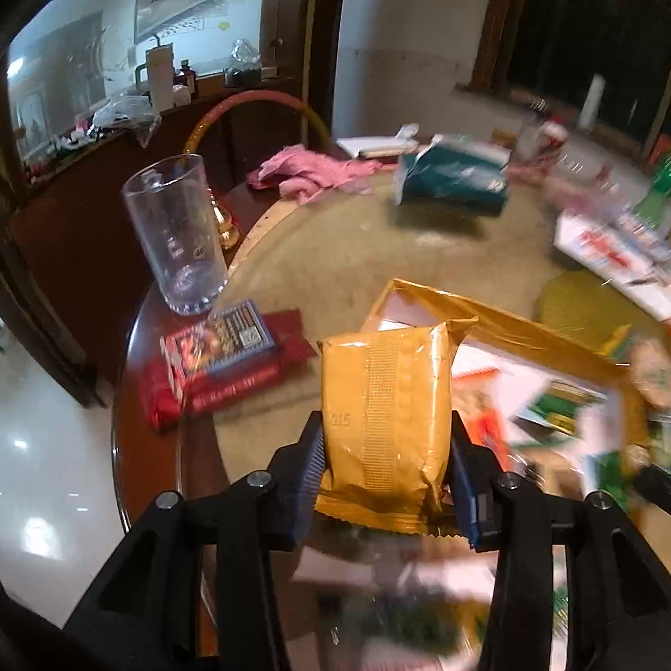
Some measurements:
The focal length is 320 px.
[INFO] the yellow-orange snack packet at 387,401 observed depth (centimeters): 10.2
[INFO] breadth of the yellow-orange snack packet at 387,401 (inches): 1.7
